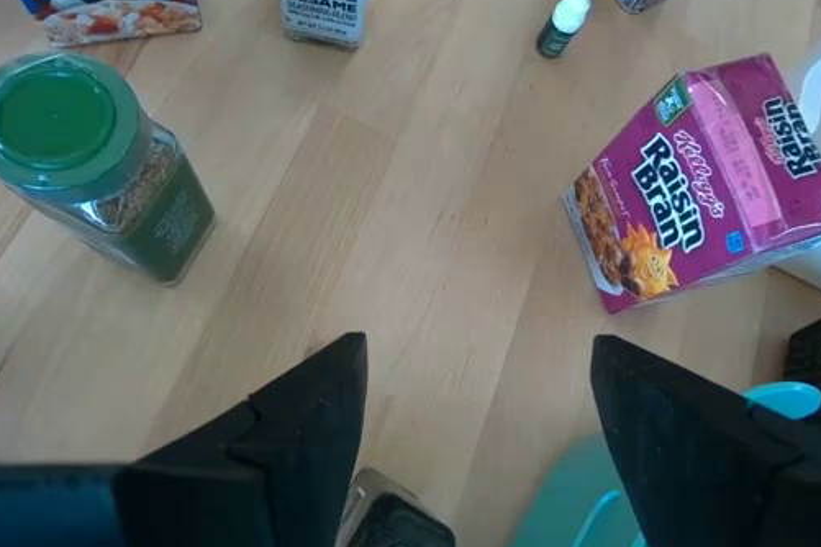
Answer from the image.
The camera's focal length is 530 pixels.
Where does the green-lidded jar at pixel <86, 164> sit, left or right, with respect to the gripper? left
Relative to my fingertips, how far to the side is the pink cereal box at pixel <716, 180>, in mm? right 88 mm
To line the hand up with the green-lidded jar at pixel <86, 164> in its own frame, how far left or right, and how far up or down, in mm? left 110 mm; up 30 mm
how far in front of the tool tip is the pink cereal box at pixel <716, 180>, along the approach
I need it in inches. 3.5 in
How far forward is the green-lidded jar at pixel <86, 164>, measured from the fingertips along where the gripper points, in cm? 5.6 cm
